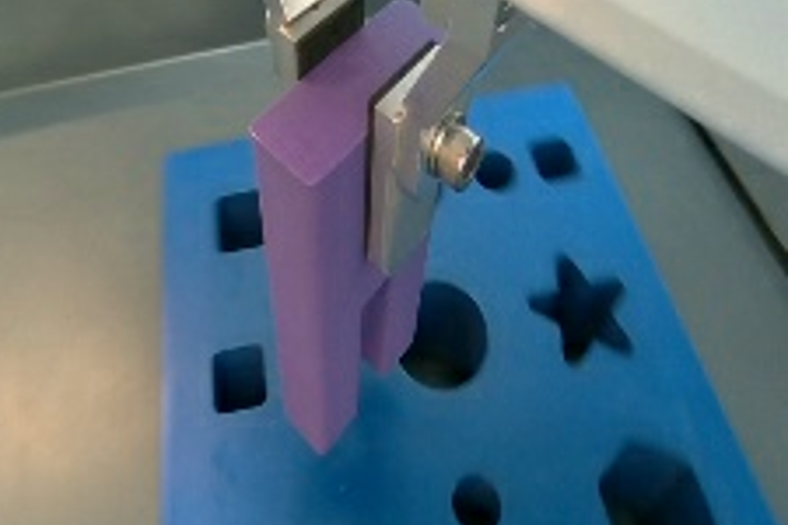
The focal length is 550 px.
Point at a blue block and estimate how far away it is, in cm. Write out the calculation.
Pixel: (548, 523)
Endpoints: (167, 481), (709, 387)
Span in pixels = sqrt((709 - 167)**2 + (481 - 387)**2) = 550 px
True span ~ 22.3 cm
Depth = focal length * true span / span in pixels = 550 * 22.3 / 550 = 22.3 cm
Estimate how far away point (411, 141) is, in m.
0.116
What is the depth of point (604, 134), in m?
0.360
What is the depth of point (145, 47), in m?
0.398
